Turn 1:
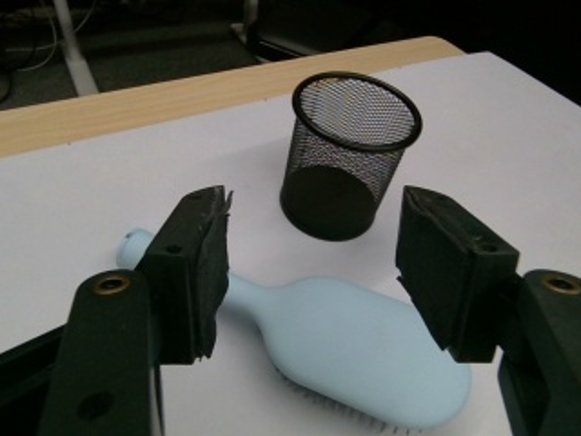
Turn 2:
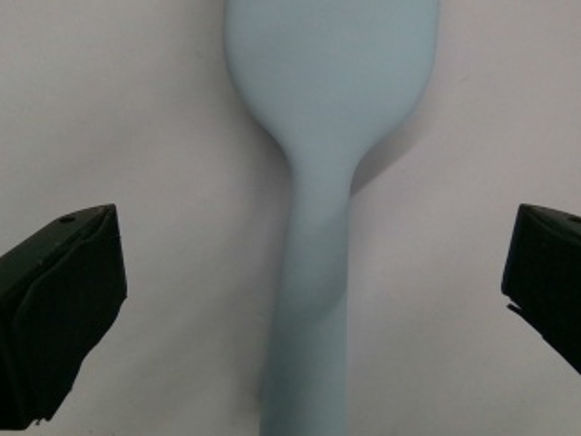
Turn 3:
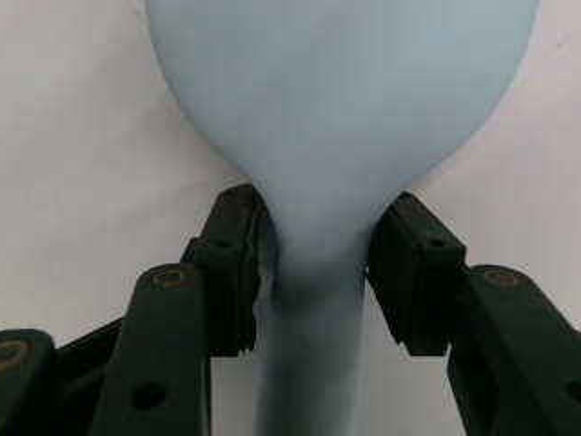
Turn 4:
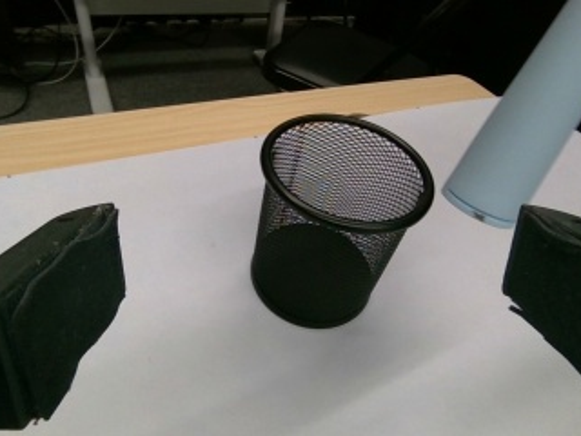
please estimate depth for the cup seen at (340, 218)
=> 17 centimeters
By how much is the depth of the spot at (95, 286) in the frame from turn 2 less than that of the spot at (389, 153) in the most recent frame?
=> 15 centimeters
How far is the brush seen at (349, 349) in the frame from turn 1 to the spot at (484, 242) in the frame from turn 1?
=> 15 centimeters
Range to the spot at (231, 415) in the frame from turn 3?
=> 12 centimeters
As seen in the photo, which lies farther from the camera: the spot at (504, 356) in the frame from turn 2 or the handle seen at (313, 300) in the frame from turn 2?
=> the spot at (504, 356) in the frame from turn 2
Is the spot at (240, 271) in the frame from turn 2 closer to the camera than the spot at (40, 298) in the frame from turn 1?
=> yes
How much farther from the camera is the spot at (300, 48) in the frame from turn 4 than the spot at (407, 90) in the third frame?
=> 97 centimeters
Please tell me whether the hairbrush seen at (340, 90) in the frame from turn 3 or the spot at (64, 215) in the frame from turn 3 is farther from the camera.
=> the spot at (64, 215) in the frame from turn 3
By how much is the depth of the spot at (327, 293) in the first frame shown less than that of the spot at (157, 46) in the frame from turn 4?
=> 156 centimeters
